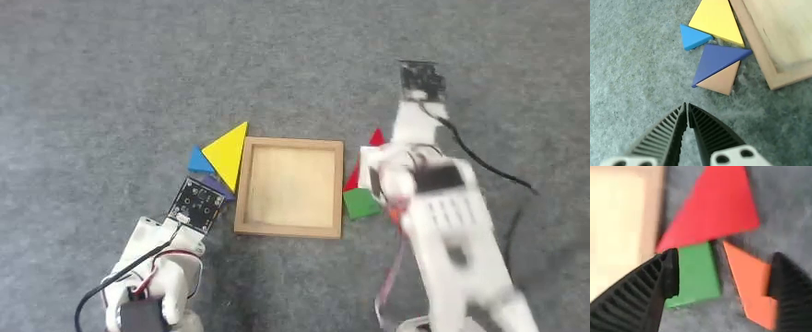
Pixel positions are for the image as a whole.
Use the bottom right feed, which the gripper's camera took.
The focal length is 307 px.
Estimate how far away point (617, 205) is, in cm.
20.7
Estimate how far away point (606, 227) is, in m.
0.207
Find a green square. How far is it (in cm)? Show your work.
Location: (694, 275)
Edge pixels: (684, 247), (695, 302)
Span in pixels = sqrt((695 - 684)**2 + (302 - 247)**2) = 56 px
True span ~ 3.4 cm
Distance = focal length * true span / span in pixels = 307 * 3.4 / 56 = 18.6 cm
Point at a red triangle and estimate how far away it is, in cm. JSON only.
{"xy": [716, 200], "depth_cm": 19.6}
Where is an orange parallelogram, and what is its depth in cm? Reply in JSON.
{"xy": [754, 285], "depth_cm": 18.5}
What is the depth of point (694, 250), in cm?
19.2
